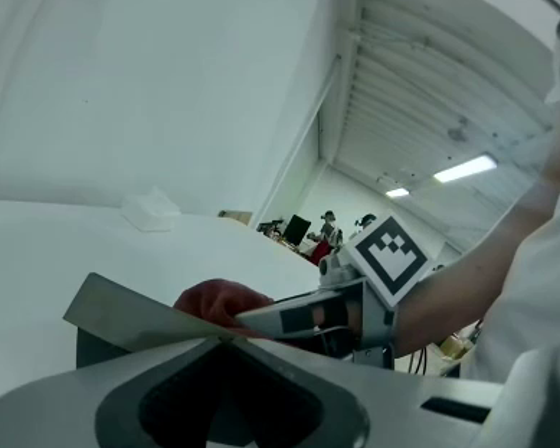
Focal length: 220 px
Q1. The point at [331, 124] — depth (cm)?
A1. 370.3 cm.

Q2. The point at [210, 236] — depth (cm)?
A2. 58.0 cm.

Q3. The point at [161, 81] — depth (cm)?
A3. 44.5 cm.

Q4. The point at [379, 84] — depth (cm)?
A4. 240.2 cm.

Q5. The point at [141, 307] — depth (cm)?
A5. 9.4 cm.

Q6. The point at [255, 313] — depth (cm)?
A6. 18.0 cm.

